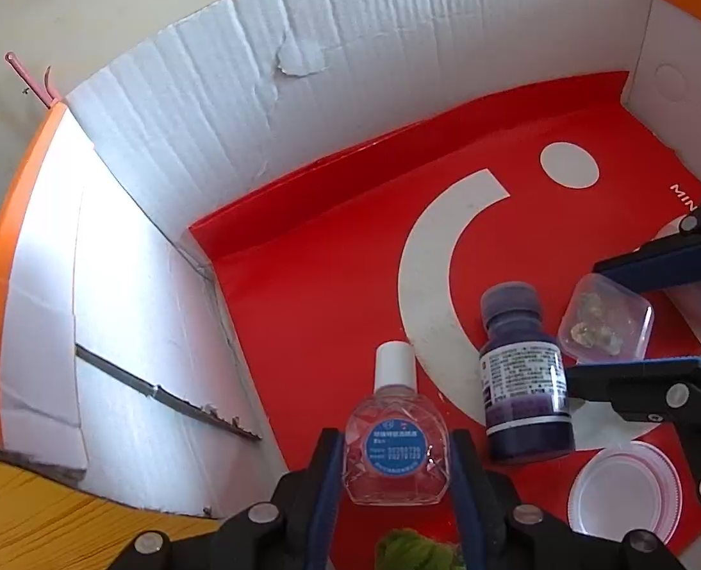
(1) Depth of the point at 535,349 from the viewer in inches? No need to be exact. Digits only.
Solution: 5
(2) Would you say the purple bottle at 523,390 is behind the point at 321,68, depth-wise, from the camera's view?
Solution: no
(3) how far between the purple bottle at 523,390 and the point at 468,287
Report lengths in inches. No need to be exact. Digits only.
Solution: 2
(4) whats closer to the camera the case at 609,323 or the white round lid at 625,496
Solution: white round lid
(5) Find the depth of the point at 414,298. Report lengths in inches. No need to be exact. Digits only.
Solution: 6
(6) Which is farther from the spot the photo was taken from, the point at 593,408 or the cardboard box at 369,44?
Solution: cardboard box at 369,44
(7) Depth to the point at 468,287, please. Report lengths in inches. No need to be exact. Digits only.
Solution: 6
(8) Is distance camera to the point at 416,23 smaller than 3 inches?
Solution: no
